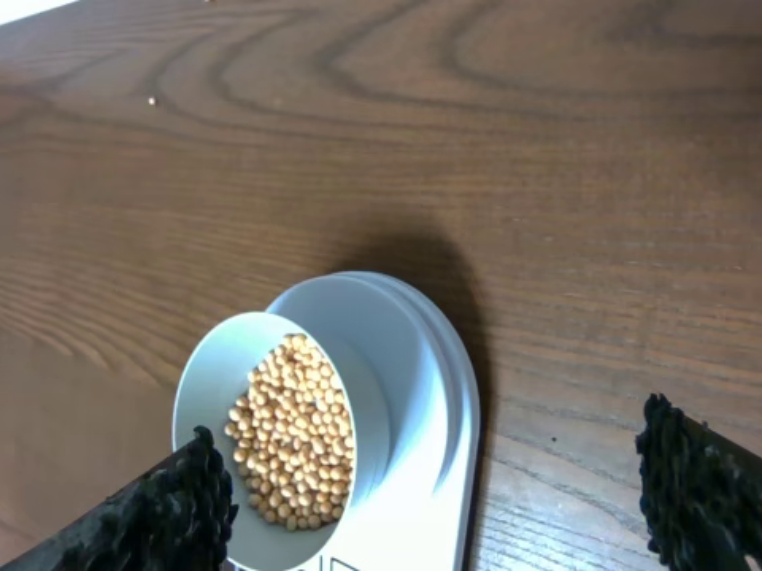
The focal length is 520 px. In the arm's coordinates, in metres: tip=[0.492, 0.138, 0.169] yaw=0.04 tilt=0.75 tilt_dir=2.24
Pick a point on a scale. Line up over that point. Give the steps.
Scale: pixel (359, 308)
Where the gripper would land: (593, 405)
Gap right in the image: about -0.108 m
Gap up in the image: about 0.047 m
Image right, in the arm's axes = (cos(yaw), sin(yaw)) = (cos(0.04), sin(0.04)) = (0.999, 0.040)
Image up, in the arm's axes = (-sin(yaw), cos(yaw)) = (-0.040, 0.999)
Move = gap right * image right + gap up * image up = -0.108 * (0.999, 0.040) + 0.047 * (-0.040, 0.999) = (-0.110, 0.043) m
Target = tip + move = (0.492, 0.138) + (-0.110, 0.043) = (0.382, 0.181) m
Distance to move = sqrt((-0.110)^2 + 0.043^2) = 0.118 m
Lined up before moving (within 0.02 m)? 0.118 >= 0.02, so no
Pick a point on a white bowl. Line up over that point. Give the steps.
White bowl: pixel (200, 389)
Where the gripper would land: (593, 405)
Gap right in the image: about -0.187 m
Gap up in the image: about 0.005 m
Image right, in the arm's axes = (cos(yaw), sin(yaw)) = (cos(0.04), sin(0.04)) = (0.999, 0.040)
Image up, in the arm's axes = (-sin(yaw), cos(yaw)) = (-0.040, 0.999)
Move = gap right * image right + gap up * image up = -0.187 * (0.999, 0.040) + 0.005 * (-0.040, 0.999) = (-0.187, -0.002) m
Target = tip + move = (0.492, 0.138) + (-0.187, -0.002) = (0.305, 0.136) m
Distance to move = sqrt((-0.187)^2 + (-0.002)^2) = 0.187 m
Lined up before moving (within 0.02 m)? 0.187 >= 0.02, so no
